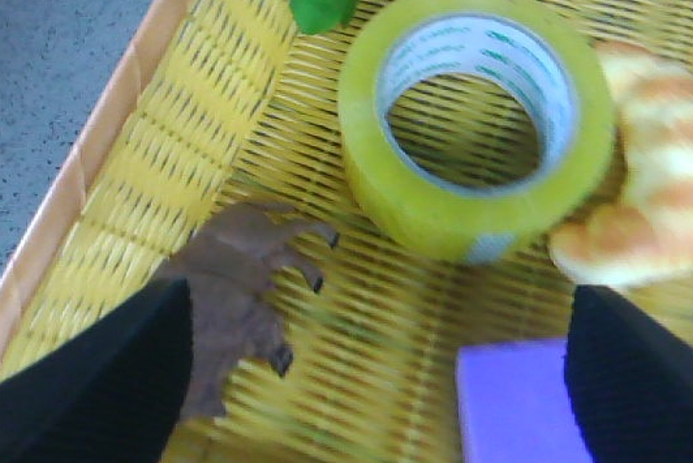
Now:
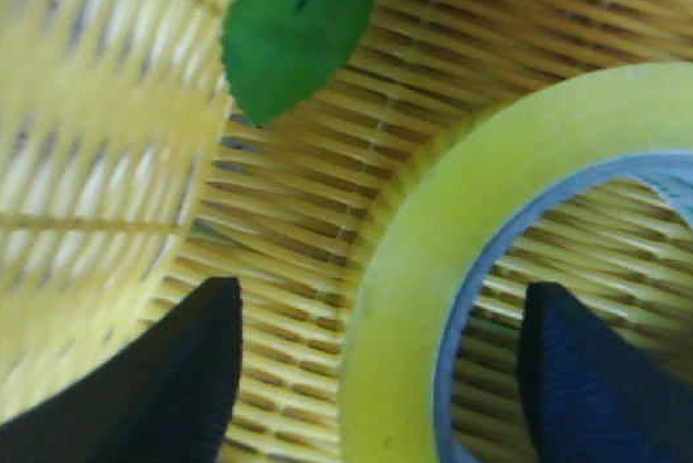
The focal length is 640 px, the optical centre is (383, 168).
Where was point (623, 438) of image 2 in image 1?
on the gripper
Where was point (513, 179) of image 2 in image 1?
[404, 22]
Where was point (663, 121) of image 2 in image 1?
[463, 2]
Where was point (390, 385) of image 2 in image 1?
[356, 93]
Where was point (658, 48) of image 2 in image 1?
hidden
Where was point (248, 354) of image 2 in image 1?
[297, 158]
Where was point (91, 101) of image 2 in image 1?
[242, 7]
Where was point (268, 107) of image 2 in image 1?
[308, 34]
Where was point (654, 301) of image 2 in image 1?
[502, 130]
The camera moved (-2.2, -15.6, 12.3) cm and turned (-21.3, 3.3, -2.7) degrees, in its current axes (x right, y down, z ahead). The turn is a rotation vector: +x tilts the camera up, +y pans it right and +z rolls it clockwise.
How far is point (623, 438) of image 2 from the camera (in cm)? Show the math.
In image 1: it moves with the camera, so can't triangulate
Depth by eye ≈ 8.0 cm
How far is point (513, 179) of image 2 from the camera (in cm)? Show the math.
In image 1: (404, 22)
Lens distortion: small
Corrected for the turn = (404, 22) rotated by (21.3, -3.3, 2.7) degrees = (382, -265)
Shift in y = -265 − 179 = -444 px
Pixels from centre = -265 − 168 = -433 px
Depth = (focal length × move down − pixels from centre × move ahead) / shift = (640 × (-15.6) − (-433) × 12.3) / (-444) = (-9984 − (-5325.9)) / (-444) = -4658.1 / (-444) = 10.5 cm
